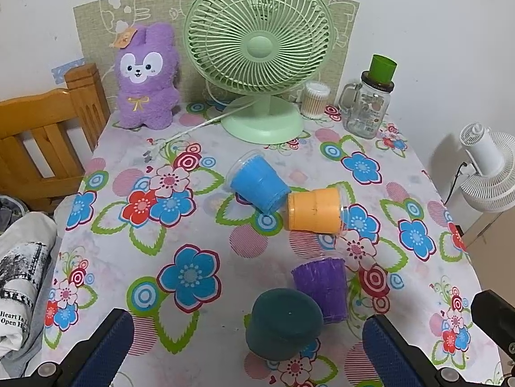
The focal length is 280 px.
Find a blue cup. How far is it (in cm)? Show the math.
Position in the image: (259, 184)
Edges: (241, 199), (275, 171)
Size in pixels = √((275 − 241)² + (199 − 171)²) = 44 px
Actual size ≈ 6.5 cm
Depth = focal length × actual size ÷ size in pixels = 280 × 6.5 ÷ 44 = 41.4 cm
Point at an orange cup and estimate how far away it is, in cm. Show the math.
Position in the image: (313, 210)
Edges: (287, 212), (340, 211)
Size in pixels = √((340 − 287)² + (212 − 211)²) = 53 px
Actual size ≈ 7.3 cm
Depth = focal length × actual size ÷ size in pixels = 280 × 7.3 ÷ 53 = 38.6 cm
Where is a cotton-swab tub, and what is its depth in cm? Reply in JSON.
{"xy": [315, 98], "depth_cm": 53.7}
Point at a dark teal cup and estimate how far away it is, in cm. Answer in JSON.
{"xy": [283, 328], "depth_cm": 22.1}
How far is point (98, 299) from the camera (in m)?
0.332
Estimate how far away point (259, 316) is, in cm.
23.0
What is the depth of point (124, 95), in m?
0.469
